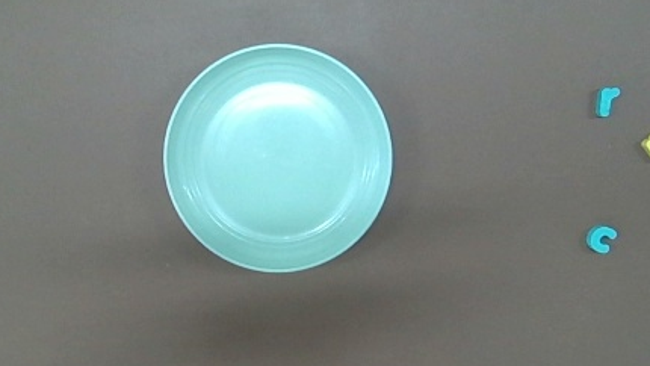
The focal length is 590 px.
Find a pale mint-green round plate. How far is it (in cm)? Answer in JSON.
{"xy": [277, 142], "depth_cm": 52.0}
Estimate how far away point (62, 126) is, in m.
0.53
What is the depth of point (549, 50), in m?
0.51
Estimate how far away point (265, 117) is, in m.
0.52
